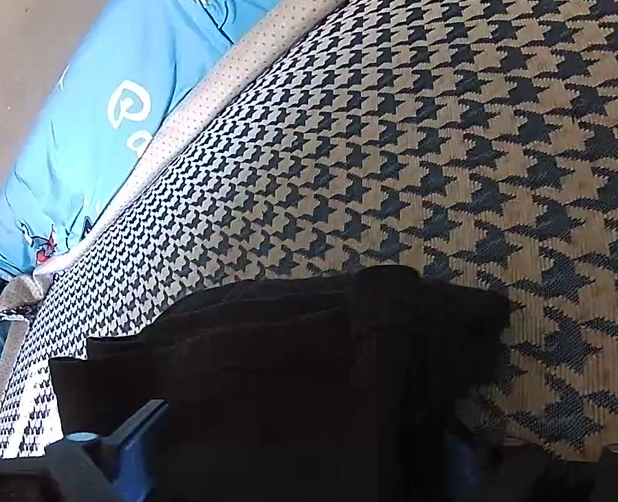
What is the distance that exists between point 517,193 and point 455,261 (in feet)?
0.113

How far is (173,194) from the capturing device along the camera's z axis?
0.490 meters

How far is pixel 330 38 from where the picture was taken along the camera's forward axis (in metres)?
0.371

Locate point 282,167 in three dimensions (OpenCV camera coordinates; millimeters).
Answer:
(-17, -54, 329)

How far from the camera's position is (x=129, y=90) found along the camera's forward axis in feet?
1.774

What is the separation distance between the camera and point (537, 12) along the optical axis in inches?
8.02

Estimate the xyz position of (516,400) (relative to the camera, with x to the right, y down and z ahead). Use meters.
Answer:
(0.061, 0.042, 0.136)

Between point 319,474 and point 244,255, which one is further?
point 244,255

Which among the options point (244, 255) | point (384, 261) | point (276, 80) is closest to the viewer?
point (384, 261)

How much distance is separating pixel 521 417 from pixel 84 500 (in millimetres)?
115

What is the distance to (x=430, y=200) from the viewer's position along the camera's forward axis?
8.27 inches

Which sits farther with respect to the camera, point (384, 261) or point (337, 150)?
point (337, 150)

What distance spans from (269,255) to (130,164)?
0.374m

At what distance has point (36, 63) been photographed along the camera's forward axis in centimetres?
112.1

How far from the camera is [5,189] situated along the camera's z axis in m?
0.767

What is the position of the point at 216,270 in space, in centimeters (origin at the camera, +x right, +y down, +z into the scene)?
(-6.2, 1.3, 34.4)

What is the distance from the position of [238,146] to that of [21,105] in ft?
3.198

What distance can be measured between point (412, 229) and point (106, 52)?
1.554ft

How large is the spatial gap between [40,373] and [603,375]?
0.686 m

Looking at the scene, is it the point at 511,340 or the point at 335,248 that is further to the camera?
the point at 335,248

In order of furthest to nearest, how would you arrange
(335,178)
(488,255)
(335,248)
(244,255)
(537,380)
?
(244,255) → (335,178) → (335,248) → (488,255) → (537,380)

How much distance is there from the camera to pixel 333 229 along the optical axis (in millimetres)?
258

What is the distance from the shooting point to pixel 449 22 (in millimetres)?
255
